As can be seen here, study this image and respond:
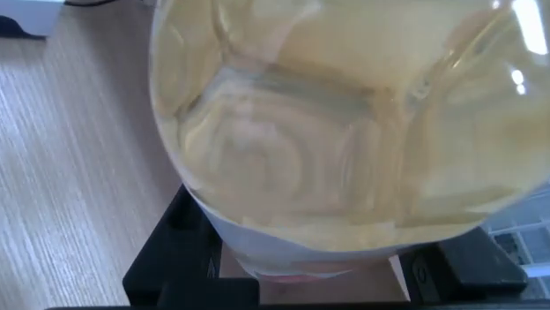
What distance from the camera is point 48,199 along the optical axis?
289 millimetres

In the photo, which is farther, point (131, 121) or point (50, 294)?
point (131, 121)

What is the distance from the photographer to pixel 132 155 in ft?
1.249

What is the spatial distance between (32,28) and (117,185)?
190 millimetres

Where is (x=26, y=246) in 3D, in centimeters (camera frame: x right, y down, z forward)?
(-22.8, 8.4, 26.3)

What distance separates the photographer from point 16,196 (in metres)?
0.270

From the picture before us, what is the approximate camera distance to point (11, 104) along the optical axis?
0.294 m

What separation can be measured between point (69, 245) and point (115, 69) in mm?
248

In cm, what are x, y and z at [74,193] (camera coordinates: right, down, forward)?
(-21.6, 4.2, 30.9)

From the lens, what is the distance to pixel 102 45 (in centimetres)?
40.8

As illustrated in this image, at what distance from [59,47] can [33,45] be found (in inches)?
1.09

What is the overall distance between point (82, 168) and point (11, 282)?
0.122m

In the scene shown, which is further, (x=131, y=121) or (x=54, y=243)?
(x=131, y=121)

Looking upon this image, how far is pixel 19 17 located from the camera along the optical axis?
28.7 centimetres

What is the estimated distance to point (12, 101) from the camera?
29.6 centimetres

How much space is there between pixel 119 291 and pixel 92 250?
5.2 cm

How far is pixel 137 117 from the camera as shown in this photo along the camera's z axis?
41.1 cm

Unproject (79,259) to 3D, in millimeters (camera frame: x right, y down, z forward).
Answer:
(-199, 106, 291)

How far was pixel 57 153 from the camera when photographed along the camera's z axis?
31.1 cm

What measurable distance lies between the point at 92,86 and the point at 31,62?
6.5cm

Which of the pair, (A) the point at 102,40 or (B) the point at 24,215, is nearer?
(B) the point at 24,215
